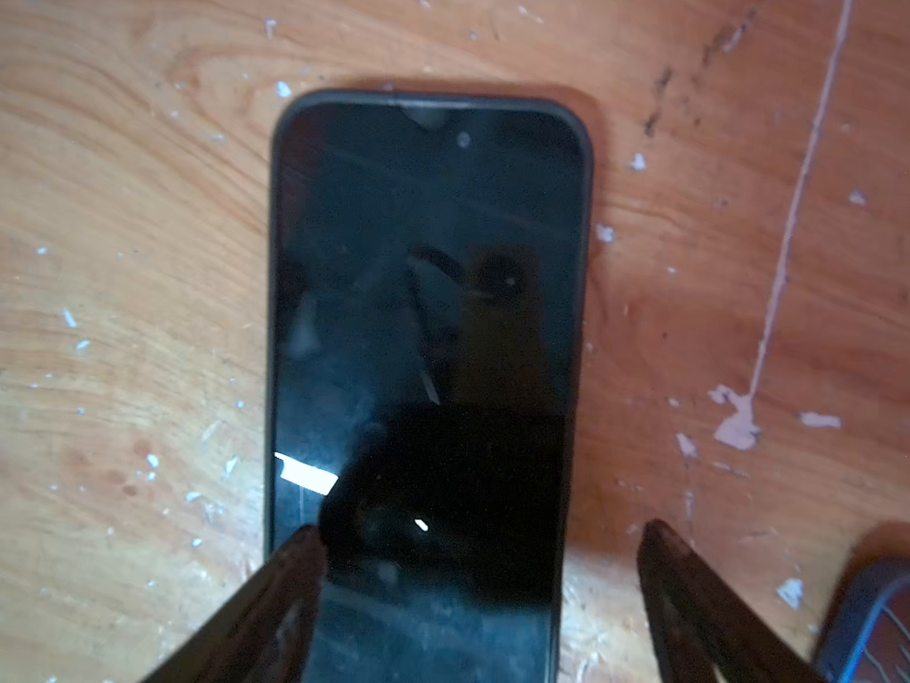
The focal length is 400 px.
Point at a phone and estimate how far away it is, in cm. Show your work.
Position in the image: (431, 196)
Opposite edges: (268, 384), (576, 395)
Apparent span = √((576 − 268)² + (395 − 384)²) = 308 px
True span ≈ 7.9 cm
Depth = focal length × true span ÷ apparent span = 400 × 7.9 ÷ 308 = 10.3 cm
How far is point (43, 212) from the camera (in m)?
0.107
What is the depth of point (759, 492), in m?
0.105
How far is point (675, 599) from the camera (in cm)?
8.4
